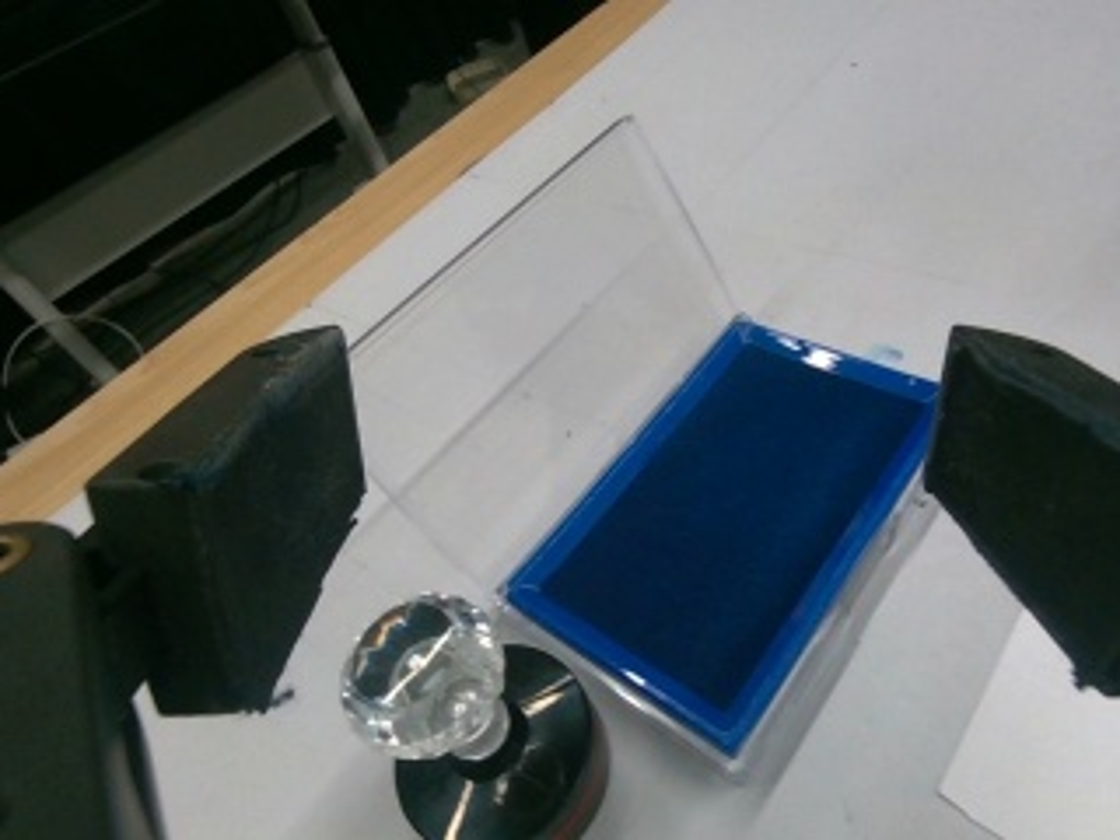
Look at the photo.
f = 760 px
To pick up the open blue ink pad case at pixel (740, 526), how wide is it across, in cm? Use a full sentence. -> The breadth of the open blue ink pad case at pixel (740, 526) is about 8.4 cm.
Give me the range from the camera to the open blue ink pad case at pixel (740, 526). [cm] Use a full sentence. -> From where the picture was taken, the open blue ink pad case at pixel (740, 526) is about 22.5 cm away.
